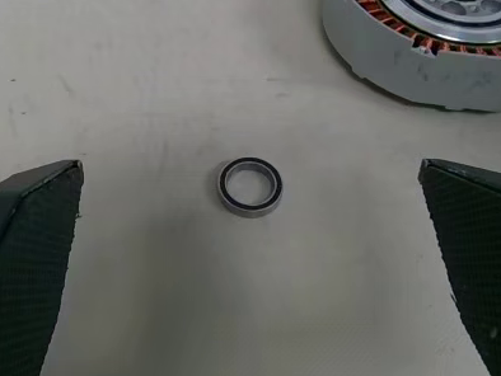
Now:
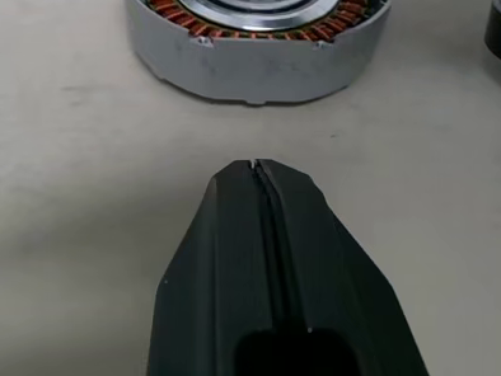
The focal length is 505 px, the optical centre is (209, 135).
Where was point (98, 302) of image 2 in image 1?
[335, 279]
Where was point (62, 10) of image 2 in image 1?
[251, 1]
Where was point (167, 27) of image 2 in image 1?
[388, 35]
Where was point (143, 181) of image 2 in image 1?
[356, 173]
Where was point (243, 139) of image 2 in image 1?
[441, 142]
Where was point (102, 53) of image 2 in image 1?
[296, 47]
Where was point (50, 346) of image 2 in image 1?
[300, 312]
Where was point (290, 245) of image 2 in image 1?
on the gripper
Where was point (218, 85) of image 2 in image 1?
[423, 91]
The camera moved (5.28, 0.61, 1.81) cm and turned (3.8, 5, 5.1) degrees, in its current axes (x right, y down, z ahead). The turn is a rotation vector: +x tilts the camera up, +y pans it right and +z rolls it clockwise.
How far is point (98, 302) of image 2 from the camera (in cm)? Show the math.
In image 1: (335, 279)
Lens distortion: small
With the camera's turn undone = (335, 279) rotated by (-3.8, -5, -5.1) degrees = (305, 303)
Shift in x = 305 - 98 = 207 px
Pixels from centre = 305 - 209 = 96 px
Depth = (focal length · move right - pixels from centre · move ahead) / shift = (505 · 5.28 - 96 · 1.81) / 207 = (2666.4 - 173.76) / 207 = 2492.64 / 207 = 12.0 cm
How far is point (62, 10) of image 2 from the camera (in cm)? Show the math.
In image 1: (251, 1)
Lens distortion: small
With the camera's turn undone = (251, 1) rotated by (-3.8, -5, -5.1) degrees = (196, 35)
Shift in x = 196 - 62 = 134 px
Pixels from centre = 196 - 209 = -13 px
Depth = (focal length · move right - pixels from centre · move ahead) / shift = (505 · 5.28 - (-13) · 1.81) / 134 = (2666.4 - (-23.53)) / 134 = 2689.93 / 134 = 20.1 cm
